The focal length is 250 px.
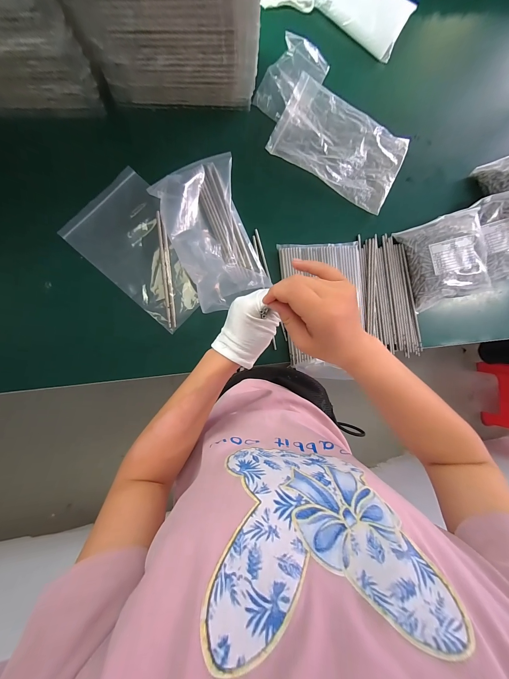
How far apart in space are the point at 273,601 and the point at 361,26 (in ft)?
3.13

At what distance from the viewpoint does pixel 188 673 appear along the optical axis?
0.13 meters

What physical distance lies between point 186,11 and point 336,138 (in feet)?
1.13

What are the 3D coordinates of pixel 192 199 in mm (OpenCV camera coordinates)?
(-124, -278, 491)

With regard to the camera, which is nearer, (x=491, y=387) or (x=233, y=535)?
(x=233, y=535)

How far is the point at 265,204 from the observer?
534 mm

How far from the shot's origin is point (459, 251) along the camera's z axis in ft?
1.77

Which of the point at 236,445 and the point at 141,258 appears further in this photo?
the point at 141,258

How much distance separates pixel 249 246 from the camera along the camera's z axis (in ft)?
1.71

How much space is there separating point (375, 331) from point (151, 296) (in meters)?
0.50

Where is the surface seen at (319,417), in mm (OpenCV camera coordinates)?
(109, 130, 411)

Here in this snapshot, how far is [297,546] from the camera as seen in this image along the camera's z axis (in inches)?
6.93

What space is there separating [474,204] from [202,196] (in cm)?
60.9

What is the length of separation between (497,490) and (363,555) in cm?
16.9

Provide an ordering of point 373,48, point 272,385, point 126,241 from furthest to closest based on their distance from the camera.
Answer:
point 373,48 > point 126,241 > point 272,385

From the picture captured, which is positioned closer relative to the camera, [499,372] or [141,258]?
[141,258]

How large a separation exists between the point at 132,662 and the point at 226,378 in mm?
225

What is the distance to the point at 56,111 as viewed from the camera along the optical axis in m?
0.49

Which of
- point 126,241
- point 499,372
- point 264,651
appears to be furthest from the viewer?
point 499,372

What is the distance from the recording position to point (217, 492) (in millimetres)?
207

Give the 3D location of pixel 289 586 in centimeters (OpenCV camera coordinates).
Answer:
(2.2, 15.5, 15.6)

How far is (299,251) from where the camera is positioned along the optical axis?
54.1 centimetres

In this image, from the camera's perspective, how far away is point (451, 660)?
0.13 metres
